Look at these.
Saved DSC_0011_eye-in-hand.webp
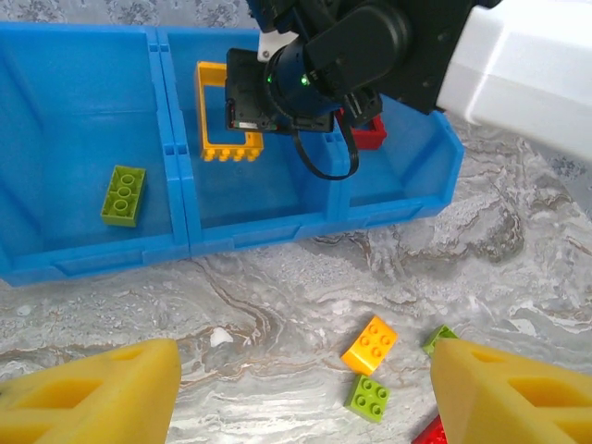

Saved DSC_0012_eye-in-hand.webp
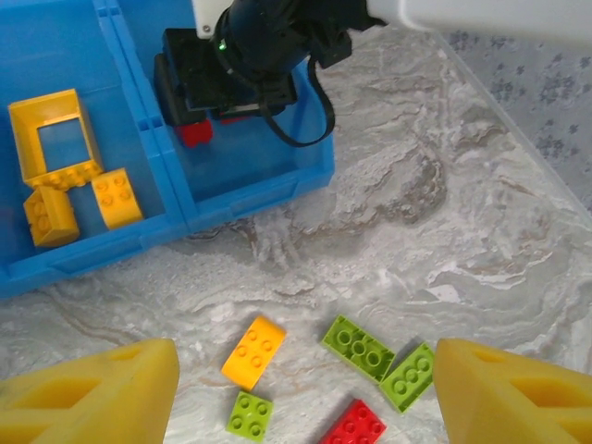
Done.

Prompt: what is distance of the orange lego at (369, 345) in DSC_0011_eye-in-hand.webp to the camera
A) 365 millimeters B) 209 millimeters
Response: A)

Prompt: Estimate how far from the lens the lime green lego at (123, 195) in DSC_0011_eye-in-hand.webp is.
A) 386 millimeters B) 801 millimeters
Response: A)

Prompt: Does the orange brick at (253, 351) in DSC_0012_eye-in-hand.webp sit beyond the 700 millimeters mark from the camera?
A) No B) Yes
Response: A)

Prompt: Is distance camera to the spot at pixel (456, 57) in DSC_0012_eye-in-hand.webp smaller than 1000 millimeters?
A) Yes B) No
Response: A)

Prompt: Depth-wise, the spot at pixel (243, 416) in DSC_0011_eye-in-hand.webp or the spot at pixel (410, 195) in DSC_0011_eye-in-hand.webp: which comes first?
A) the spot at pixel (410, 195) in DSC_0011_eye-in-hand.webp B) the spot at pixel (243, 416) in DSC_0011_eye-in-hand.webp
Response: B)

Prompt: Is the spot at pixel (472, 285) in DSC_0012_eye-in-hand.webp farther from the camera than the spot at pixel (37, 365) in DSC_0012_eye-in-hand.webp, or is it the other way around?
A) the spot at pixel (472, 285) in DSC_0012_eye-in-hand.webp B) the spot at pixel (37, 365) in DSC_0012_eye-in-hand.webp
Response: A)

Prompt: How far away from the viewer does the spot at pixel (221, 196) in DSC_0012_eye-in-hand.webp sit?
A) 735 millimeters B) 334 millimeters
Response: B)

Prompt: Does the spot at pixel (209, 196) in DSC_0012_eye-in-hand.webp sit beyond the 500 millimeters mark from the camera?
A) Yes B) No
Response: B)

